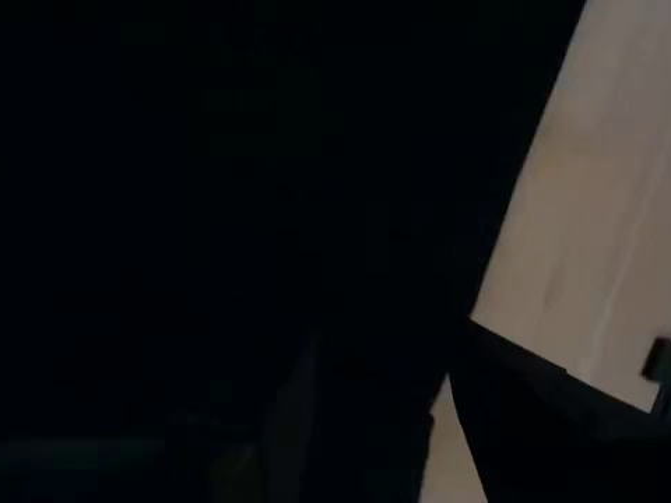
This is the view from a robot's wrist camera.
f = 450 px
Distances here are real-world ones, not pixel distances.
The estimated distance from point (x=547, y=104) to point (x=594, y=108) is 3.0 cm.
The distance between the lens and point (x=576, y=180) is 20.8 cm.
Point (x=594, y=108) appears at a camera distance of 19.9 cm.
